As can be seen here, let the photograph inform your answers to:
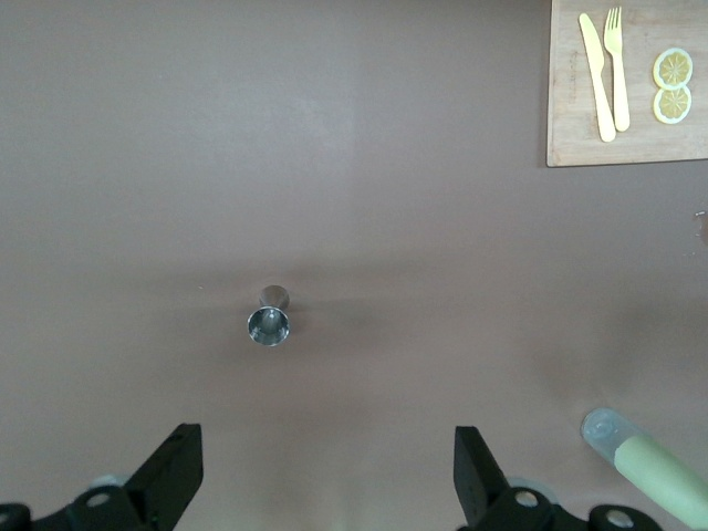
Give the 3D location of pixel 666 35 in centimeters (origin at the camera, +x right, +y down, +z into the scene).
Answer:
(42.2, -32.1, 58.3)

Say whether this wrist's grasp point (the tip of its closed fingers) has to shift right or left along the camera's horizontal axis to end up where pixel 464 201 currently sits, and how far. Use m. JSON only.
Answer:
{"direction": "right", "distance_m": 0.163}

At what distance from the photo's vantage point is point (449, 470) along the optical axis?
714 millimetres

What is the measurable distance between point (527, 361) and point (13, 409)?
0.76 meters

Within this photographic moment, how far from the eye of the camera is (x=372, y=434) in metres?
0.68

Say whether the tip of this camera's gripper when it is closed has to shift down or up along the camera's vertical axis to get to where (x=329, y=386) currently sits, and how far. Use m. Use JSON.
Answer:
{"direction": "down", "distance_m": 0.114}

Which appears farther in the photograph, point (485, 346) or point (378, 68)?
point (485, 346)

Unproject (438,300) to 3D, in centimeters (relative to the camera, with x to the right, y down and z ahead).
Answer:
(12.1, 4.5, 64.4)

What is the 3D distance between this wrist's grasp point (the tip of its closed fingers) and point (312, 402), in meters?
0.51

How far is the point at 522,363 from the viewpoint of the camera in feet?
2.26

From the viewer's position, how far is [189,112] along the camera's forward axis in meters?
0.54

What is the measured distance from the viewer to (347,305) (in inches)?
24.66

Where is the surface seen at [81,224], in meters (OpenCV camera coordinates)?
(-0.358, -0.060, 0.550)

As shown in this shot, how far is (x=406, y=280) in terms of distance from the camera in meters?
0.63

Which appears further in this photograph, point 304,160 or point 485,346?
point 485,346

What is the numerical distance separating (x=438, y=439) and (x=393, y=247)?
1.085 feet

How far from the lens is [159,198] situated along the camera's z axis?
0.56 m

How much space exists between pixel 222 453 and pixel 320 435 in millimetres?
149

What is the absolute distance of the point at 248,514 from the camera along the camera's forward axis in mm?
679

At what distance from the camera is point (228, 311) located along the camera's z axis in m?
0.60

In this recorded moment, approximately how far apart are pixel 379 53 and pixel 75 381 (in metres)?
0.61

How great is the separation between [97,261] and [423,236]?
444 mm

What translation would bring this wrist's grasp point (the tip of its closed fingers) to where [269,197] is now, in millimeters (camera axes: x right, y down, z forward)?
(-109, -160, 413)

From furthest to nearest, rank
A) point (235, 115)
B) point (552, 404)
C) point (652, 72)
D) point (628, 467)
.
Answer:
point (552, 404)
point (628, 467)
point (652, 72)
point (235, 115)

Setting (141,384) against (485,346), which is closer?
(141,384)

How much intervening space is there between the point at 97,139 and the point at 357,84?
33.7cm

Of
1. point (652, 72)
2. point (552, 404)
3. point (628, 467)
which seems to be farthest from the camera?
point (552, 404)
